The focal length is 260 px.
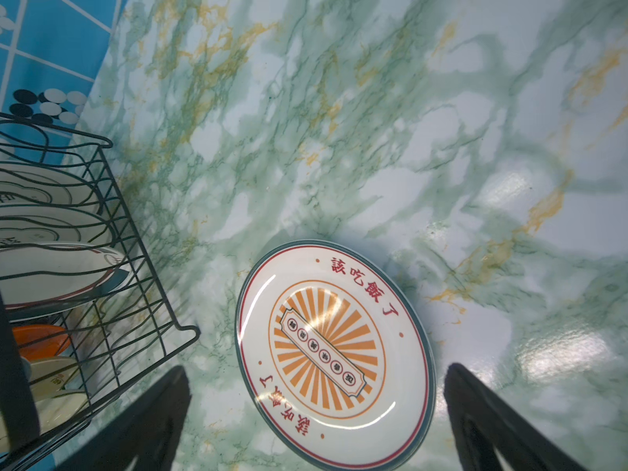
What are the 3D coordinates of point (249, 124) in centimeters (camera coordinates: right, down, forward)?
(-6.2, -10.1, 25.1)

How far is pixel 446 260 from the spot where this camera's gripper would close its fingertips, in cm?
12.9

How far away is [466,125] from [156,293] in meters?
0.38

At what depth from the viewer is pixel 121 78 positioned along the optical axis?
34.6cm

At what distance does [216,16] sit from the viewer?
257 millimetres

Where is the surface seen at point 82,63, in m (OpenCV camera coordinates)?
(-0.349, -0.243, 0.392)

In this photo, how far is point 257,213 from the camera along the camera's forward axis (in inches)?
10.10

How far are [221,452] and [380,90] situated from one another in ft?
1.30

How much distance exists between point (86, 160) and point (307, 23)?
407 mm

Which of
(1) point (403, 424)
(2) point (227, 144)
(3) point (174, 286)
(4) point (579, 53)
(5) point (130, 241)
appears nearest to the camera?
(4) point (579, 53)

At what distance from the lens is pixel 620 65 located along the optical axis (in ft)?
0.43

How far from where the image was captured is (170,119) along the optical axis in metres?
0.31

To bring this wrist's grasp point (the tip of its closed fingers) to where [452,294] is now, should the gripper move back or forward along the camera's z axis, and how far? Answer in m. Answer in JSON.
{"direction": "forward", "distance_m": 0.085}

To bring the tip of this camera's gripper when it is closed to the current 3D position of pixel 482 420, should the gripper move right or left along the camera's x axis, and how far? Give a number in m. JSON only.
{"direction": "right", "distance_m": 0.044}

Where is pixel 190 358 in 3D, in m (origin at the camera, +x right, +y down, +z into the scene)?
(-0.153, 0.143, 0.330)

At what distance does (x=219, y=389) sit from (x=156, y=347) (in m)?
0.12

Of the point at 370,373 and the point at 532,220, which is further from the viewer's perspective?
the point at 370,373

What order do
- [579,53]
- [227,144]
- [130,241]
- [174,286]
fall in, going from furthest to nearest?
1. [130,241]
2. [174,286]
3. [227,144]
4. [579,53]

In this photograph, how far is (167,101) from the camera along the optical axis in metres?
0.30

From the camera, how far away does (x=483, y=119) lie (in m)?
0.16

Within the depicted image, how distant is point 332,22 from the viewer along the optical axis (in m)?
0.20

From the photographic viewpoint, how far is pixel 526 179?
0.509 ft

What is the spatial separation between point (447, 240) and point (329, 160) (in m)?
0.10

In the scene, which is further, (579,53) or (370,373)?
(370,373)

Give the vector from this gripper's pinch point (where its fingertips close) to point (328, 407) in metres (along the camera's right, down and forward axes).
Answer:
(0.013, 0.093, 0.138)

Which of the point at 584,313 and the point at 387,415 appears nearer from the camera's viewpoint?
the point at 584,313

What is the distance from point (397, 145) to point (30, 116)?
1.875ft
